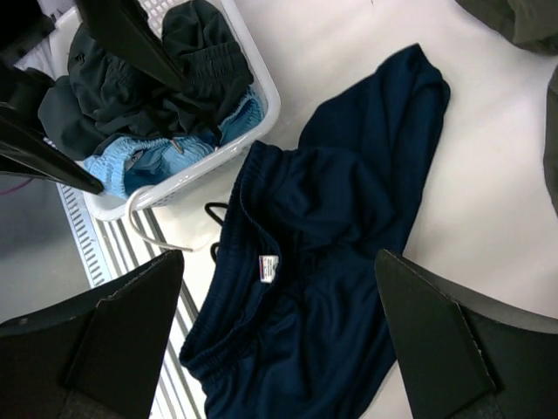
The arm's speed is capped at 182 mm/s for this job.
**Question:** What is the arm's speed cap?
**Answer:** The arm's speed is capped at 182 mm/s.

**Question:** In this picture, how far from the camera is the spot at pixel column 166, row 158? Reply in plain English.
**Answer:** Close to 41.8 centimetres.

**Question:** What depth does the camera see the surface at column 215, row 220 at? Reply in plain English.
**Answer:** About 46.3 centimetres from the camera.

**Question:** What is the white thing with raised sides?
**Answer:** A laundry basket

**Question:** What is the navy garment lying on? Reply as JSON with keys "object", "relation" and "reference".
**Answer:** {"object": "navy garment", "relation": "on", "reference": "white surface"}

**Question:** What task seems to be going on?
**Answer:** Sorting or folding laundry

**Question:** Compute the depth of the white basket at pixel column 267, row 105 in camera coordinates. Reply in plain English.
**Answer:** The white basket at pixel column 267, row 105 sits about 36.9 centimetres away.

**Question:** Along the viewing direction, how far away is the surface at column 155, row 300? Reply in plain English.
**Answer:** Somewhere near 11.8 centimetres.

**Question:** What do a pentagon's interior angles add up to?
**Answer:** The interior angles of a pentagon add up to 540 degrees.

